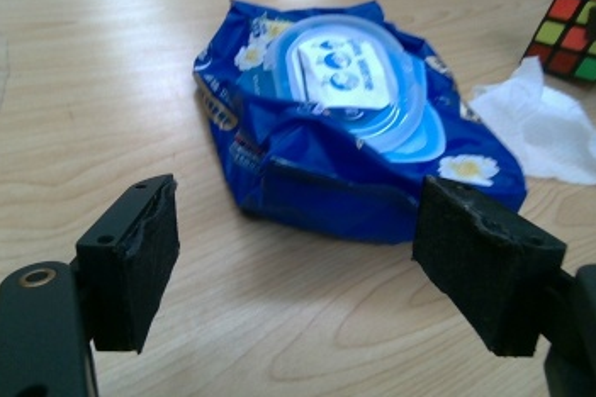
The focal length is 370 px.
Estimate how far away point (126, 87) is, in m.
0.228
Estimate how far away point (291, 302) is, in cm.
15.2
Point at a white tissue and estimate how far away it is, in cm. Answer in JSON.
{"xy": [545, 131], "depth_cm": 23.9}
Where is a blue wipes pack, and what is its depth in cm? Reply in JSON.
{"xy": [350, 117], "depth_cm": 17.9}
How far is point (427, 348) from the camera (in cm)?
14.6
